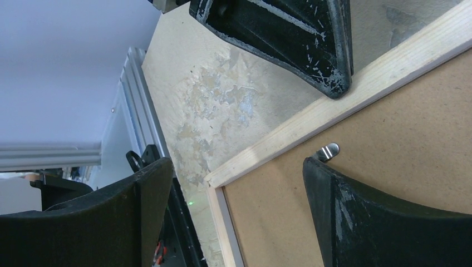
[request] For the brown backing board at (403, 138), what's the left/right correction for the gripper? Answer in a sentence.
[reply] For the fingers to line up with the brown backing board at (403, 138), the hand should shift 8.1cm right.
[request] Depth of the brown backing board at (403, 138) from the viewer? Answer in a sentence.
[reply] In camera coordinates, the brown backing board at (403, 138) has a depth of 11.7cm.
